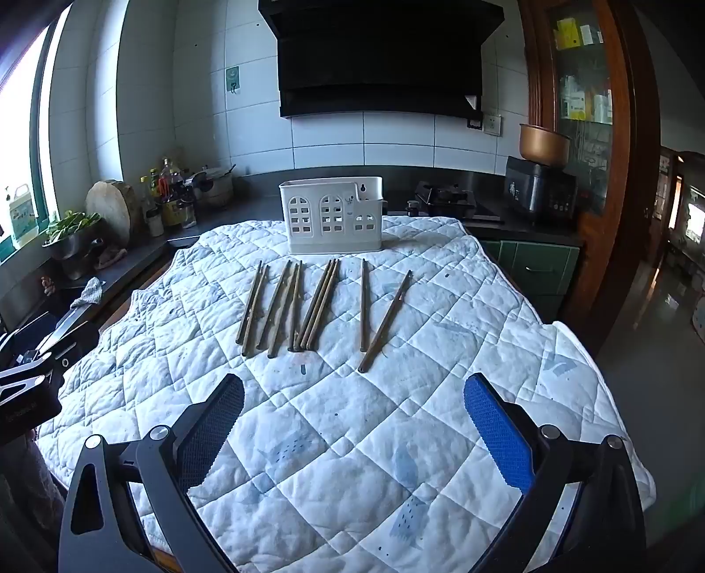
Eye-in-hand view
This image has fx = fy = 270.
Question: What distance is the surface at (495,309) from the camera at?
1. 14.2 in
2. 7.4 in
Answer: 1

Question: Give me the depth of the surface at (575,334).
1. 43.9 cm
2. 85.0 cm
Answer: 2

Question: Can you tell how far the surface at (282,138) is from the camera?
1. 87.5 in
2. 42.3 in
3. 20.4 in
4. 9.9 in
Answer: 2

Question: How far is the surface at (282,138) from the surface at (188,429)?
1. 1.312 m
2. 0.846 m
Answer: 1

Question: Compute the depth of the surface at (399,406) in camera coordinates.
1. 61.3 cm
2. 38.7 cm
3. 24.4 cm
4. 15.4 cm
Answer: 3

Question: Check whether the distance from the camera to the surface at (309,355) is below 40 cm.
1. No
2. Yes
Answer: 2

